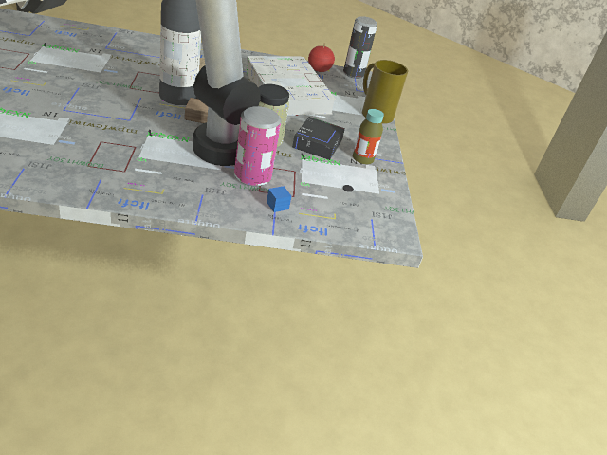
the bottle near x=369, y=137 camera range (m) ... 1.10
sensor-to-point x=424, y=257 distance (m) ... 1.92
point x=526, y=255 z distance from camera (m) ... 2.02
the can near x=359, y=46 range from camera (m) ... 1.37
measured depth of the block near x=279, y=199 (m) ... 0.96
